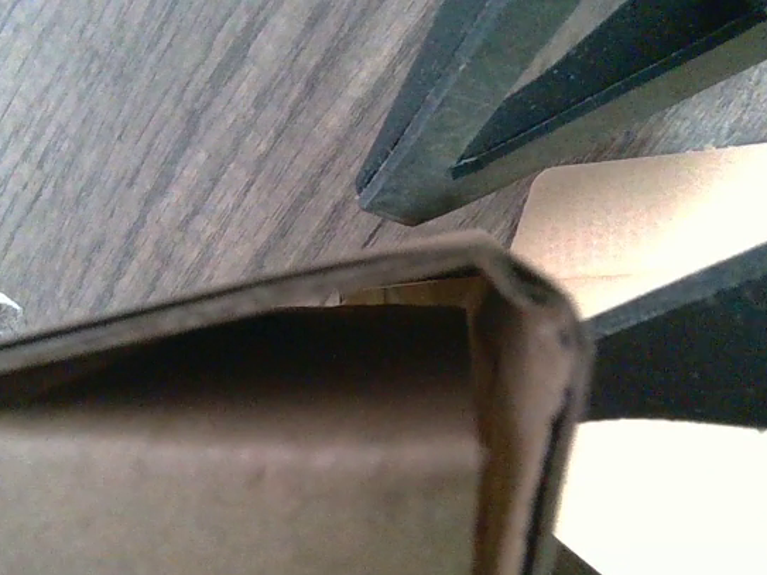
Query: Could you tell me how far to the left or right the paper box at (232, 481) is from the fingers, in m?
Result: left 0.012 m
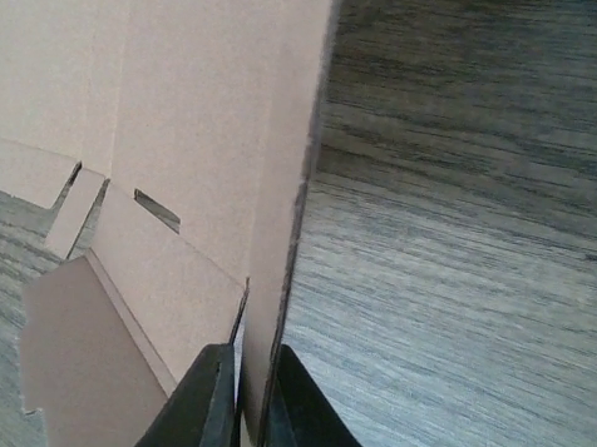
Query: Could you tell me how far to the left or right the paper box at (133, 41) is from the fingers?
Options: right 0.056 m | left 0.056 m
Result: left 0.056 m
